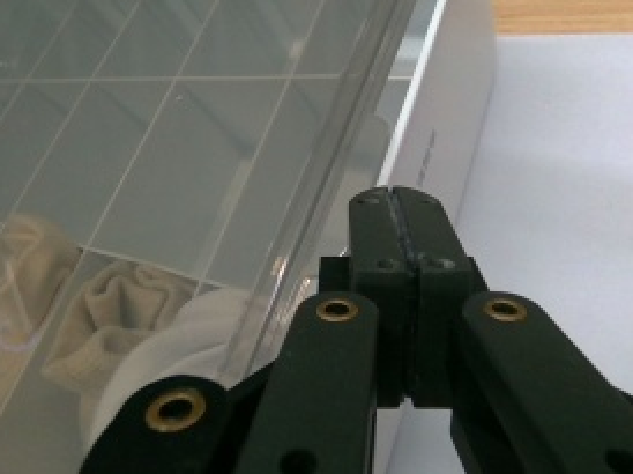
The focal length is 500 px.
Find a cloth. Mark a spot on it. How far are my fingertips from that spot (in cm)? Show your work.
Where the fingertips would meet: pixel (389, 232), depth ≈ 11.2 cm
Cloth: pixel (128, 301), depth ≈ 16.0 cm
Ahead = object depth - fingertip depth = 16.0 - 11.2 = 4.8 cm
Right of the fingertips ≈ -8.0 cm
Down from the fingertips ≈ 2.5 cm
Distance = sqrt(ahead^2 + right^2 + down^2) = sqrt(4.8^2 + (-8.0)^2 + 2.5^2) = 9.7 cm
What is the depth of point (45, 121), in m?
0.250
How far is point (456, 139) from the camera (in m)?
0.172
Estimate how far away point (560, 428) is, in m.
0.051
